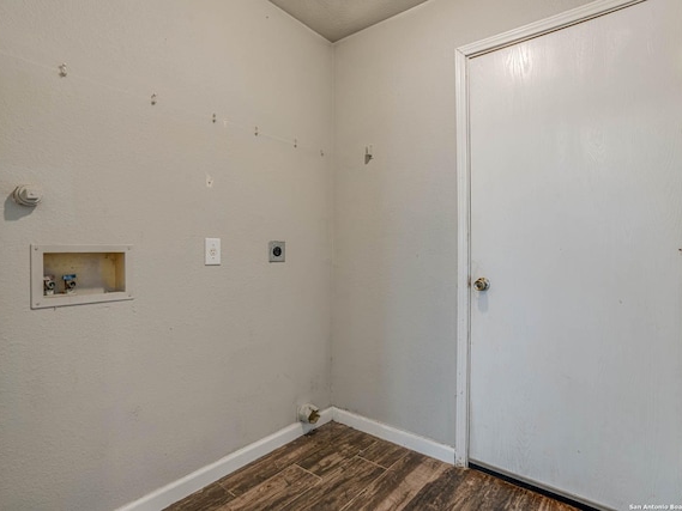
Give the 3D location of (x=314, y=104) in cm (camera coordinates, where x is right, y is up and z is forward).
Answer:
(-16, 93, 227)

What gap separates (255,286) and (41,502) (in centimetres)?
112

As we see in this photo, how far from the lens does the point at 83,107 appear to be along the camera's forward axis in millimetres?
1366

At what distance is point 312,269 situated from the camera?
2.28 metres

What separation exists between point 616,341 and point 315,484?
1.47m

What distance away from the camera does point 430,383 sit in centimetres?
199

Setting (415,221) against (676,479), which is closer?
(676,479)

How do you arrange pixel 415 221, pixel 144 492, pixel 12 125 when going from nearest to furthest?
pixel 12 125 < pixel 144 492 < pixel 415 221

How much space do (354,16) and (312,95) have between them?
488mm

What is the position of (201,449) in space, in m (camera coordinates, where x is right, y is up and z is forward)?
(-0.65, -0.90, 1.73)

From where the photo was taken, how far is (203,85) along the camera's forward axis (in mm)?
1710

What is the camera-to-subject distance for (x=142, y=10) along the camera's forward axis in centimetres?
150

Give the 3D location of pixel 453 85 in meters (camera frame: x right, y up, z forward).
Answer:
(0.58, 0.88, 1.89)

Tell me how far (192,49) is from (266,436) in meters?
1.96

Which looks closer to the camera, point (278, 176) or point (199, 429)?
point (199, 429)

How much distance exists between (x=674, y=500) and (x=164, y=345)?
2.11 meters

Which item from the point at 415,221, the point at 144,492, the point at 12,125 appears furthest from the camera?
the point at 415,221

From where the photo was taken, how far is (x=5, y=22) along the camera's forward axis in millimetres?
1207

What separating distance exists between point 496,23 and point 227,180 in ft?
4.93

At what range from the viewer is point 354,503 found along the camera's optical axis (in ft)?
5.29

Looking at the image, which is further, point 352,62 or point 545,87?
point 352,62

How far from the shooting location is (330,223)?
2393 millimetres

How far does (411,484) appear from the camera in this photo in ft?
5.73
